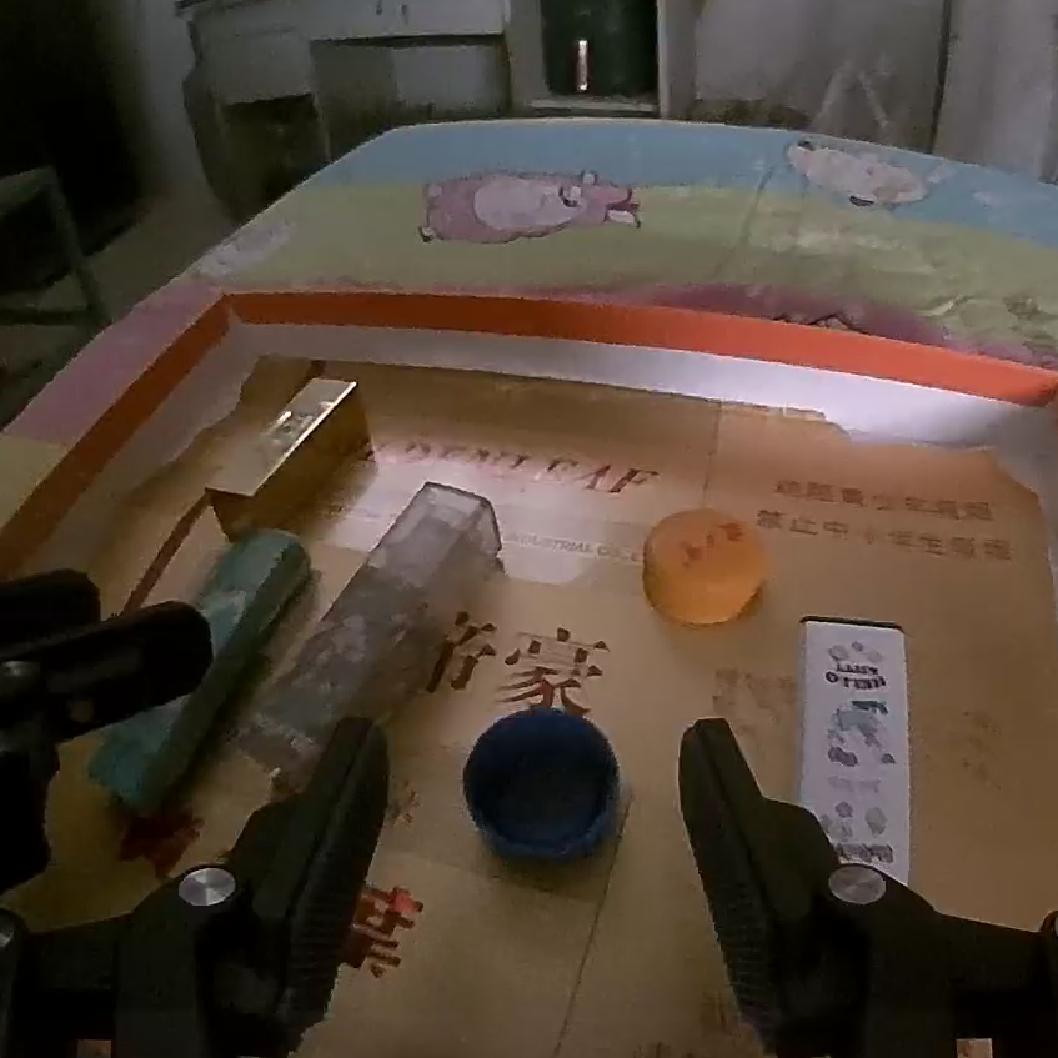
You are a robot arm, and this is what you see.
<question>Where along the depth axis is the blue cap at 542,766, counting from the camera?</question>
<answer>5.8 inches</answer>
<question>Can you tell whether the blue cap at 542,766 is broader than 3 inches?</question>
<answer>no</answer>
